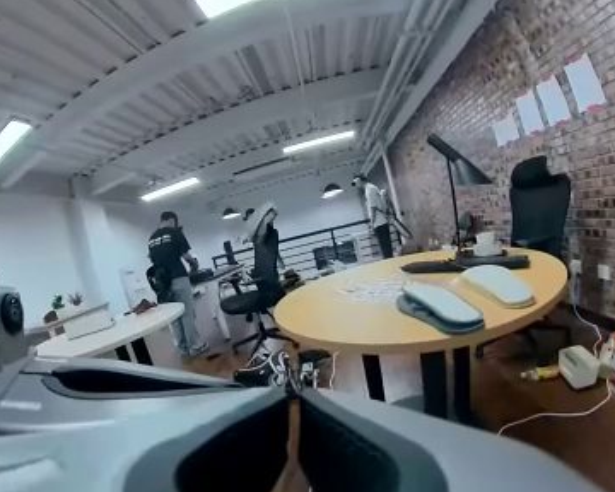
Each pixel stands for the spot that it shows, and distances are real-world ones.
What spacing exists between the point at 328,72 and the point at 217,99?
152.6 centimetres

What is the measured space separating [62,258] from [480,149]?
576.0 cm

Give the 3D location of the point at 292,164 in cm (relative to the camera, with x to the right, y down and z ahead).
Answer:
(-27.2, -156.9, 486.6)

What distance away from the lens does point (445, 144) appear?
0.953 m

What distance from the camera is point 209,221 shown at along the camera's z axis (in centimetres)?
513.3

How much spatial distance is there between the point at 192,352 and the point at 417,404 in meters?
2.261

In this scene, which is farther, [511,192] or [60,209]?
[60,209]

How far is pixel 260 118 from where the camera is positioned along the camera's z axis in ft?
11.044

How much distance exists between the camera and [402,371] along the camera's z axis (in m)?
1.518

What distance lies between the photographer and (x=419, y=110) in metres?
3.349

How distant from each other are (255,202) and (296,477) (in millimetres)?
4606

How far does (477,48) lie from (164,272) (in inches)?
130.84

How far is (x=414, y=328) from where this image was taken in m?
0.493

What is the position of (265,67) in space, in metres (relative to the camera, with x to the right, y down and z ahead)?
(-0.472, -2.121, 2.711)

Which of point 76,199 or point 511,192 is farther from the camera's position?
point 76,199

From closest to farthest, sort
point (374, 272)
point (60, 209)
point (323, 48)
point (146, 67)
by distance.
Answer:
point (374, 272)
point (146, 67)
point (323, 48)
point (60, 209)

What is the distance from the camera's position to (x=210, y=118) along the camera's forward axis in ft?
11.185

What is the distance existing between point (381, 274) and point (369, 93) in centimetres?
314.7

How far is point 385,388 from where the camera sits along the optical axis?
1.397 meters

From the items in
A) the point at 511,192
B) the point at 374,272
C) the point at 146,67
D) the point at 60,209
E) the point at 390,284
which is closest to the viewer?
the point at 390,284

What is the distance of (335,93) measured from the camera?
3259 mm

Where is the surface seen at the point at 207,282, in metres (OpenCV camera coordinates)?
(-1.111, 0.403, 2.719)
